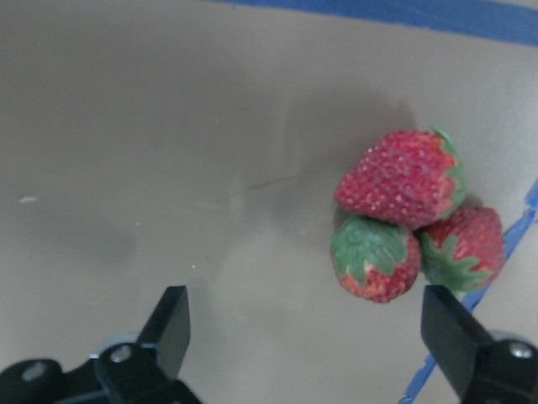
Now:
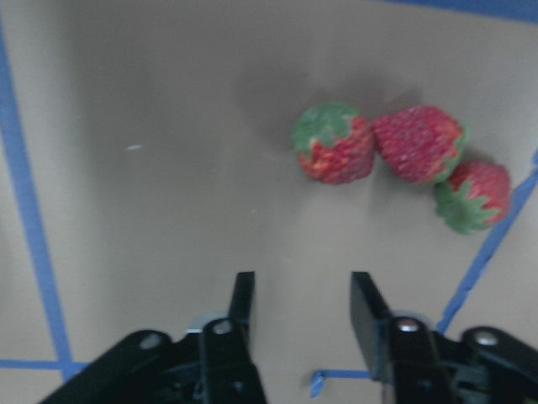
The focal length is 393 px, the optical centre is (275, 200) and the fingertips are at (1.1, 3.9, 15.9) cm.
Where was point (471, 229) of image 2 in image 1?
[458, 291]
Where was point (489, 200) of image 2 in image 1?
[479, 261]
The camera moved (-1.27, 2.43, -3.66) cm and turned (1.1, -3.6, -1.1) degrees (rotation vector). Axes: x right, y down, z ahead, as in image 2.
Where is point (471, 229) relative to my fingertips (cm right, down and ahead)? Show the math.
In image 1: (458, 291)
Lens distortion: small
With the camera's turn undone = (458, 291) rotated by (-1.1, 3.6, 1.1) degrees = (488, 306)
Disparity in y = 306 - 229 = 77 px
Pixels from centre = 306 - 200 = 106 px
Depth = (focal length * move down - pixels from centre * move ahead) / disparity = (393 * 2.43 - 106 * (-3.66)) / 77 = (954.99 - (-387.96)) / 77 = 1342.95 / 77 = 17.4 cm
Right of the camera = (x - centre x) * depth / focal length = (471 - 275) * 17.4 / 393 = 8.7 cm
Down from the camera = (y - centre y) * depth / focal length = (229 - 200) * 17.4 / 393 = 1.3 cm
Offset = (right, down, depth) - fingertips = (8.7, 1.3, 17.4) - (1.1, 3.9, 15.9) = (7.6, -2.6, 1.5) cm
Between the fingers? no
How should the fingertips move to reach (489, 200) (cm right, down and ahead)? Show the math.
In image 1: (479, 261)
Lens distortion: small
With the camera's turn undone = (479, 261) rotated by (-1.1, 3.6, 1.1) degrees = (511, 275)
Disparity in y = 275 - 200 = 75 px
Pixels from centre = 275 - 200 = 75 px
Depth = (focal length * move down - pixels from centre * move ahead) / disparity = (393 * 2.43 - 75 * (-3.66)) / 75 = (954.99 - (-274.5)) / 75 = 1229.49 / 75 = 16.4 cm
Right of the camera = (x - centre x) * depth / focal length = (489 - 275) * 16.4 / 393 = 8.9 cm
Down from the camera = (y - centre y) * depth / focal length = (200 - 200) * 16.4 / 393 = 0.0 cm
Offset = (right, down, depth) - fingertips = (8.9, 0.0, 16.4) - (1.1, 3.9, 15.9) = (7.8, -3.9, 0.5) cm
Between the fingers? no
